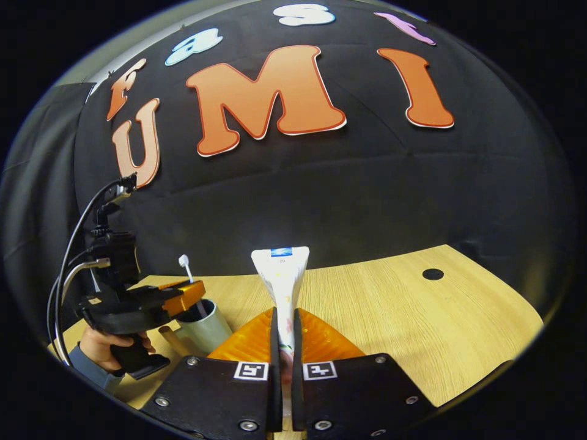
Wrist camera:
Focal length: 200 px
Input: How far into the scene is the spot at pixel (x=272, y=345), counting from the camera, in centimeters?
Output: Depth: 8.3 centimeters.
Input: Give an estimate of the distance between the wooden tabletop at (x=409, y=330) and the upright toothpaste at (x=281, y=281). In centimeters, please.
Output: approx 24.5 centimeters
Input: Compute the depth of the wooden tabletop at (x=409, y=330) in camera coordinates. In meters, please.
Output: The wooden tabletop at (x=409, y=330) sits about 0.211 meters away.
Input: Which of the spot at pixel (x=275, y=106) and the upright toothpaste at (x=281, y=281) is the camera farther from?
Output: It's the spot at pixel (x=275, y=106).
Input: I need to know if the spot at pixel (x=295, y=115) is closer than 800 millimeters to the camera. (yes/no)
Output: Yes
